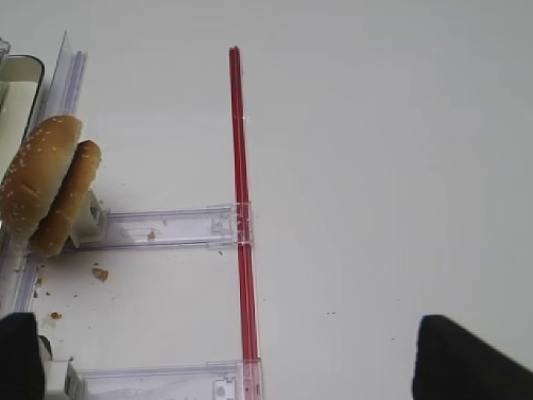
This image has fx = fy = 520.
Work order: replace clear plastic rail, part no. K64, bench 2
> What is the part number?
K64
> 60 cm forward along the gripper axis — would that still leave it short of the spot at column 243, row 247?
no
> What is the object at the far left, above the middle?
a sesame seed bun
> Which way should the end effector shift to line up with the spot at column 243, row 247, left or right? Reply in plain English.
The lateral correction needed for the spot at column 243, row 247 is to the right.
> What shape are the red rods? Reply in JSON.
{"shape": "long, thin and straight"}
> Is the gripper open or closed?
open
